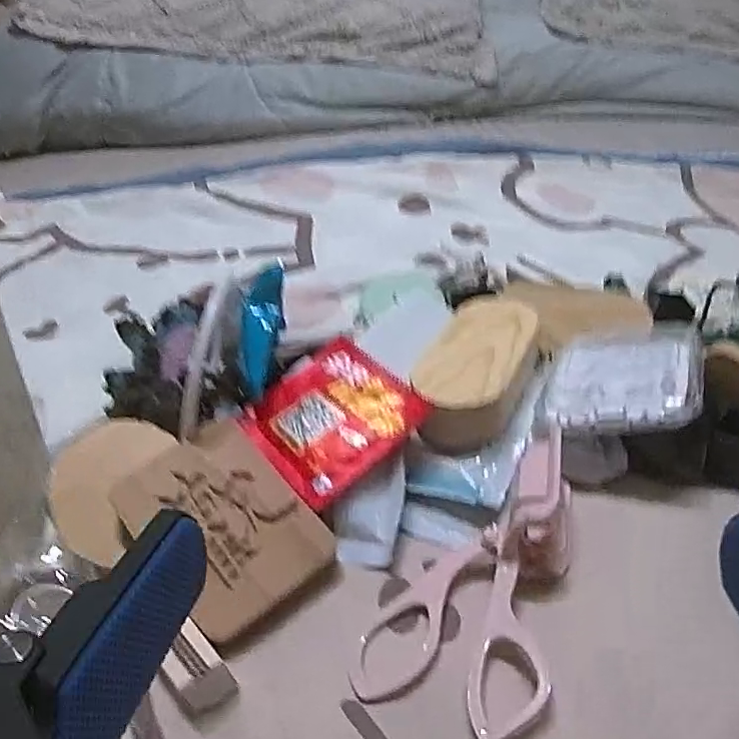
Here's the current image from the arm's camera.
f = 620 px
How wide should I open the fingers to get around the red snack packet at (338,415) in centimetres?
around 6.4 centimetres
What is the Euclidean distance between the pink scissors at (500,546) and the red snack packet at (338,415) in centimetres?
around 8.5 centimetres
Please tell me whether the pink scissors at (500,546) or the red snack packet at (338,415) is farther from the camera.
the red snack packet
